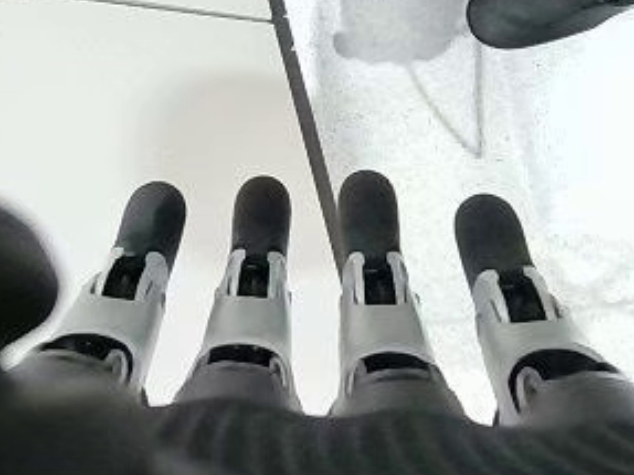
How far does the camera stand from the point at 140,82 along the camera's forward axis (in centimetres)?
34.7

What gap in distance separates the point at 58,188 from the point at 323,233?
0.278 metres

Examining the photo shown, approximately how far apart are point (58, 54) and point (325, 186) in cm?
29.2

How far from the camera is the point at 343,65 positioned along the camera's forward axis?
0.579 metres

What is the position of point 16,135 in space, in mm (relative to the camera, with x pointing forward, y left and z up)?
(263, 124, 42)

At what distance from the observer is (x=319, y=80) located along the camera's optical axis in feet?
1.935

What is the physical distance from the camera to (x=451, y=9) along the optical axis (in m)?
0.546

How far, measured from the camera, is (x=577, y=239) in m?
0.556

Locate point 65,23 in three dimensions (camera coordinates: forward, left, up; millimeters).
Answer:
(302, 120, 102)

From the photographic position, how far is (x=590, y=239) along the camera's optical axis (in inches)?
21.76

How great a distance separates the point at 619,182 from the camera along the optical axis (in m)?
0.538

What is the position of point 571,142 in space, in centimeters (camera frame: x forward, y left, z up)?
(54.2, -20.0, 7.6)

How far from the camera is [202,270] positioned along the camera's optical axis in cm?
37.0

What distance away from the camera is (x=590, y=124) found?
0.534 metres

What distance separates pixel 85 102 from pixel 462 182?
356 millimetres
